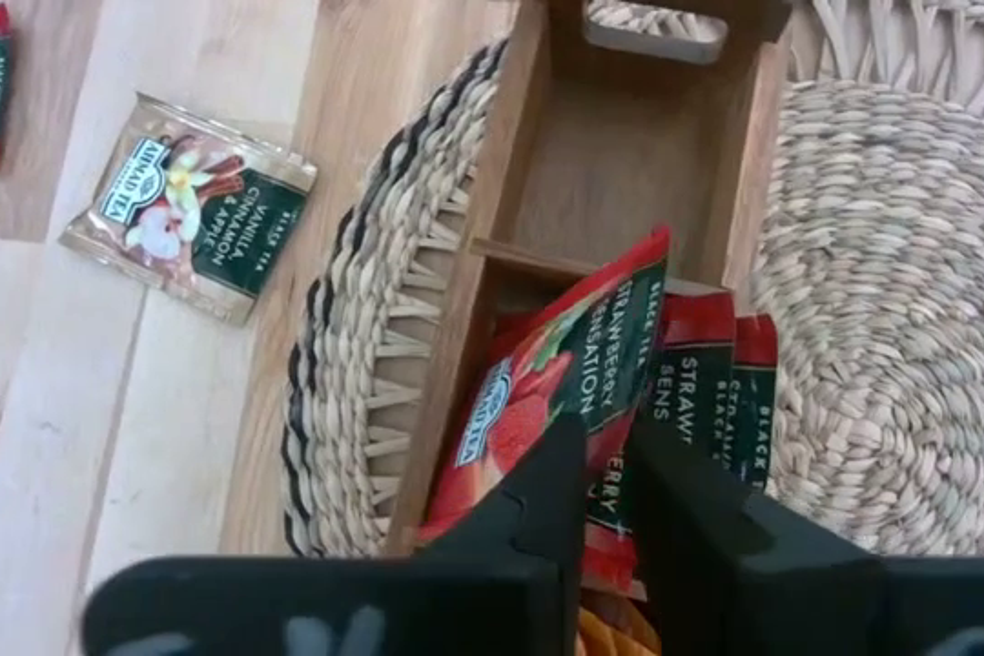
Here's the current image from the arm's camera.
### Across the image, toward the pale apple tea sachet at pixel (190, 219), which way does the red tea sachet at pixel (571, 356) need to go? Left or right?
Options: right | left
left

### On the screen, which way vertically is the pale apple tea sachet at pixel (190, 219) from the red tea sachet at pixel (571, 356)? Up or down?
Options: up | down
up

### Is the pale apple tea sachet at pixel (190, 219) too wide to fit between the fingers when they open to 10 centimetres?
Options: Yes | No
No

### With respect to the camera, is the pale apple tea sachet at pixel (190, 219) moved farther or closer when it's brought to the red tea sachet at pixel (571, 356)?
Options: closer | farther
closer

